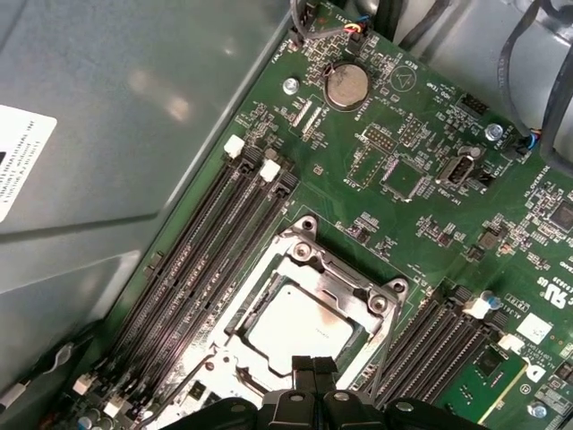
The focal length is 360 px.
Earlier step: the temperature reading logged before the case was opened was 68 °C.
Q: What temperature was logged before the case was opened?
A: 68 °C
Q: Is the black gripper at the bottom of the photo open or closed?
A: The gripper is closed.
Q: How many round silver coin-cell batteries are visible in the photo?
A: Just one
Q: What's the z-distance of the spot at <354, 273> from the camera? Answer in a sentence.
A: I'd estimate 17.6 centimeters.
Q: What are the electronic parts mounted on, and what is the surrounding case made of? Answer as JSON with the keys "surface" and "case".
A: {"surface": "green circuit board", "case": "grey metal"}
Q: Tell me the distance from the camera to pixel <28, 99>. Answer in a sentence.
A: That's 7.3 centimeters.
